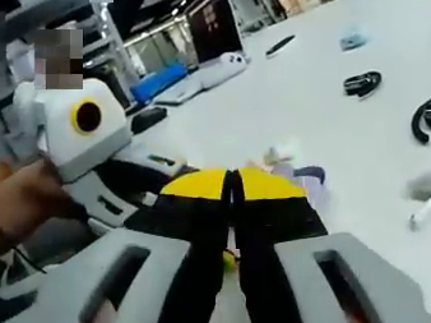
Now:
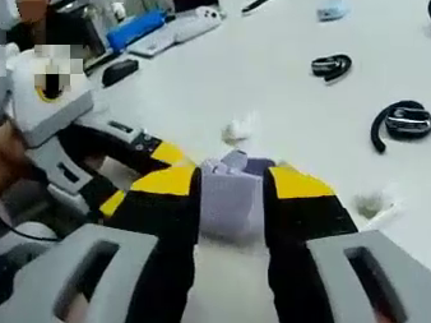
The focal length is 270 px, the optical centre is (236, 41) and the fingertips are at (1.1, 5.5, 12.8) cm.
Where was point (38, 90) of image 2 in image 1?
[74, 121]
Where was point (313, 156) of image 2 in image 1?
[358, 160]
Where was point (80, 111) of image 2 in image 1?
[118, 146]
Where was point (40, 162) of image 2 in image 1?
[77, 197]
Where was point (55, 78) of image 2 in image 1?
[93, 108]
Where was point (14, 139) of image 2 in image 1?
[46, 176]
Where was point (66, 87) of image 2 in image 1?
[103, 120]
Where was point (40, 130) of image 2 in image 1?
[75, 165]
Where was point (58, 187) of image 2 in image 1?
[99, 220]
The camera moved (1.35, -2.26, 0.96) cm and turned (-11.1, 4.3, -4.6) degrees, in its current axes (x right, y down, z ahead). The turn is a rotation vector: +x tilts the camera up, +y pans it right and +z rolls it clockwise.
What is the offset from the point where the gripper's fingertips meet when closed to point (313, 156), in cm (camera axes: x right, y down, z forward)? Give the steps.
Same point in image 1: (358, 160)
Lens distortion: too large to triangulate
Depth by eye ~ 16.3 cm
Right of the camera ~ 5.1 cm
Down from the camera ~ 7.7 cm
From the fingertips = (right, down, depth) - fingertips = (5.1, 7.7, 16.3) - (1.1, 5.5, 12.8) = (4.0, 2.2, 3.5) cm
If I closed now, would that point be between the fingertips? no
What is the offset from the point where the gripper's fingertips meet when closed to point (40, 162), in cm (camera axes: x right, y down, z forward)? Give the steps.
Same point in image 1: (77, 197)
Lens distortion: too large to triangulate
Depth by eye ~ 14.5 cm
Right of the camera ~ -14.5 cm
Down from the camera ~ 9.0 cm
From the fingertips = (right, down, depth) - fingertips = (-14.5, 9.0, 14.5) - (1.1, 5.5, 12.8) = (-15.6, 3.5, 1.7) cm
If I closed now, would that point be between the fingertips? no
